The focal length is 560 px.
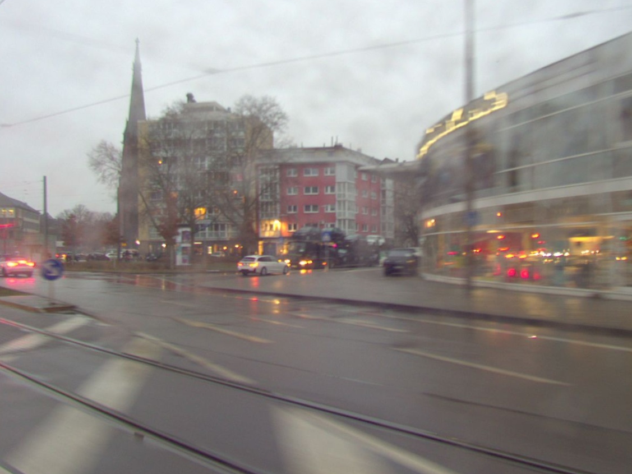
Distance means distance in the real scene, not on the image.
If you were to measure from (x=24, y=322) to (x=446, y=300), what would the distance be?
11.1 metres

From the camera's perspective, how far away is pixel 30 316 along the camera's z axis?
45.0ft

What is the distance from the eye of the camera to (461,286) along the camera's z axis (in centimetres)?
2238

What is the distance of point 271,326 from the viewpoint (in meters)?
11.5

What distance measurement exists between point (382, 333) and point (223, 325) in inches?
134

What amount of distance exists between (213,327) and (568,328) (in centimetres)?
733

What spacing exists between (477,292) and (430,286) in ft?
15.1

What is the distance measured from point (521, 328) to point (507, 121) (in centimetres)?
1169

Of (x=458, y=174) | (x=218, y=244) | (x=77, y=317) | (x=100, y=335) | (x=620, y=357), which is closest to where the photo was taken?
(x=100, y=335)

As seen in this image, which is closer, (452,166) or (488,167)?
(488,167)

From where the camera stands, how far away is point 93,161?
7547 cm

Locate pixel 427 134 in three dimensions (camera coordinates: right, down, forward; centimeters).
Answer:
(531, -474, 2668)

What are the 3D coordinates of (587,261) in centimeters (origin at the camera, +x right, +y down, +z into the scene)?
(1058, 91, 2170)

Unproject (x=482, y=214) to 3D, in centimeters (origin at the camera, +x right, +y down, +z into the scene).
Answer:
(595, -78, 1992)

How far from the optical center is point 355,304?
1785 cm

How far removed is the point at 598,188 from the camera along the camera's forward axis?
16.0 meters

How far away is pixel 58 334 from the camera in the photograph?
33.8ft

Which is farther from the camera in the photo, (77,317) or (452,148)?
(452,148)

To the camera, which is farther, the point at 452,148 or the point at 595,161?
the point at 452,148

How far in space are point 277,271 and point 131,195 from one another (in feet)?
102

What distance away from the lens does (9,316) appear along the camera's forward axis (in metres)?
13.6

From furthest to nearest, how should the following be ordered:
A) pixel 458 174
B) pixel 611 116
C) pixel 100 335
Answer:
pixel 458 174
pixel 611 116
pixel 100 335

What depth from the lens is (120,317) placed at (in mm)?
13557
